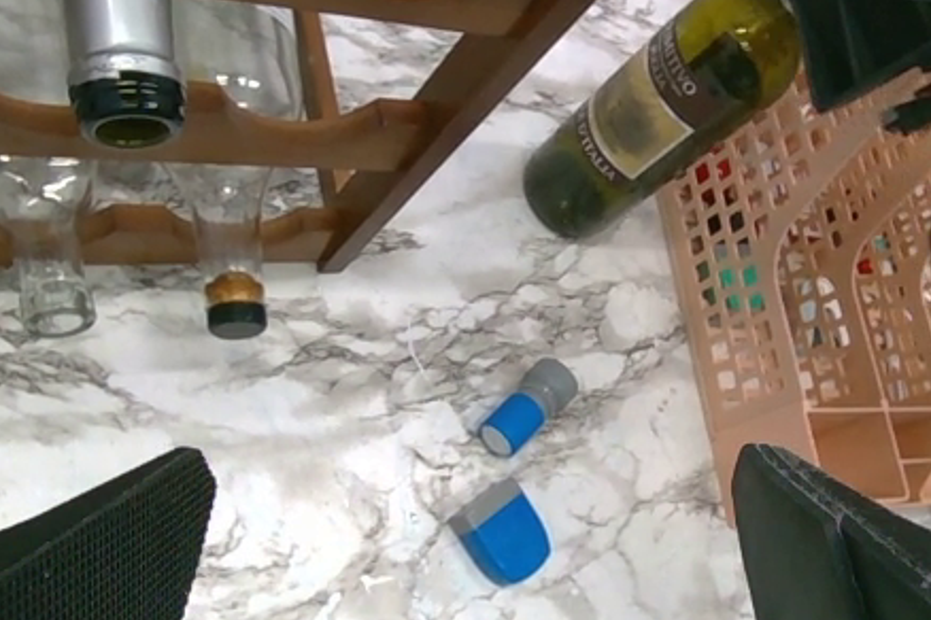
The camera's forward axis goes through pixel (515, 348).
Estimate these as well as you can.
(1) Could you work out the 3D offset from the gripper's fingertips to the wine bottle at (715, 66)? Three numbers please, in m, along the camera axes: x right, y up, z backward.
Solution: (0.116, 0.172, -0.349)
